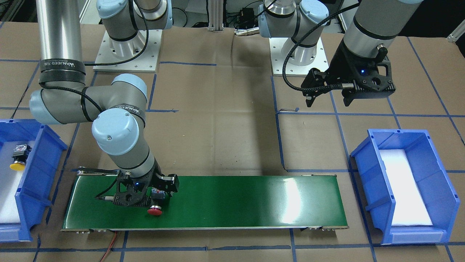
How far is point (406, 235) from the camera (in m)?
0.719
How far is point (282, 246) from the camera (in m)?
0.746
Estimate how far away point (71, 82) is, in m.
0.517
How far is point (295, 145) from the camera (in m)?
0.916
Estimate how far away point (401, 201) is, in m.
0.801
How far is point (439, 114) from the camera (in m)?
1.024
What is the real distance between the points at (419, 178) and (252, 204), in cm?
55.9
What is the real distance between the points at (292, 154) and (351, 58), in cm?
50.5
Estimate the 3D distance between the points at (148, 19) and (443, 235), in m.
1.149
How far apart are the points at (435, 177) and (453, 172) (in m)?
0.205
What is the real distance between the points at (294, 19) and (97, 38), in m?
0.862
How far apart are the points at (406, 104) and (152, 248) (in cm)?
108.7
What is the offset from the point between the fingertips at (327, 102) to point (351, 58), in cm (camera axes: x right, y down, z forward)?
-1.6, -5.9, -15.4
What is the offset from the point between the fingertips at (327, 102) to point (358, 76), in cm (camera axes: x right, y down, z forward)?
-1.2, -2.4, -17.1
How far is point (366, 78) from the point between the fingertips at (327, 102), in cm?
17.6
